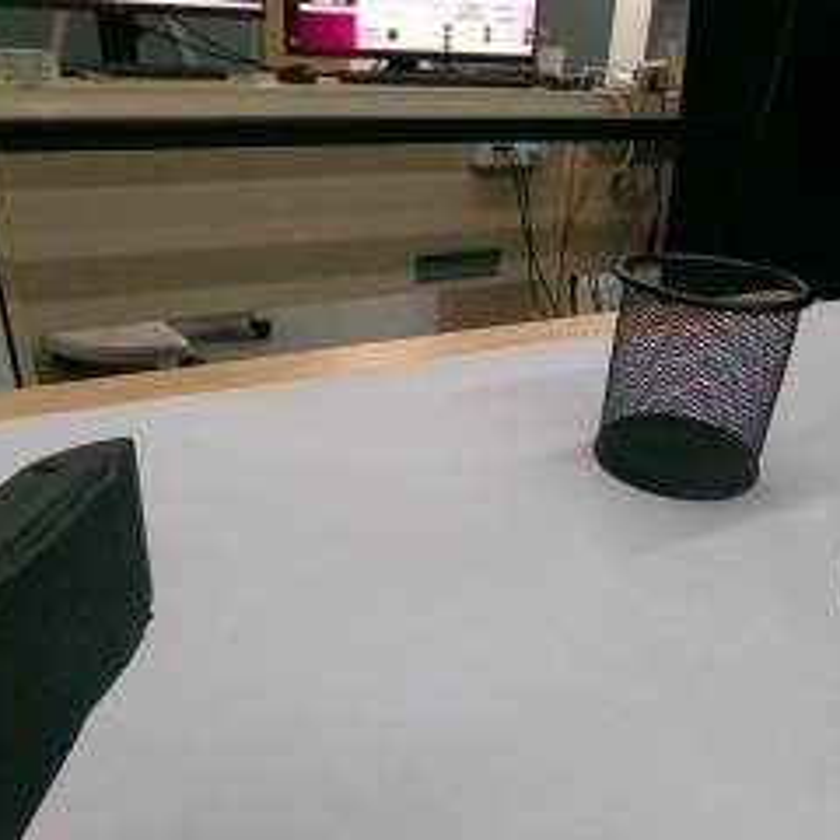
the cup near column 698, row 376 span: 126 mm
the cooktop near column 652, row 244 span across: cooktop not found
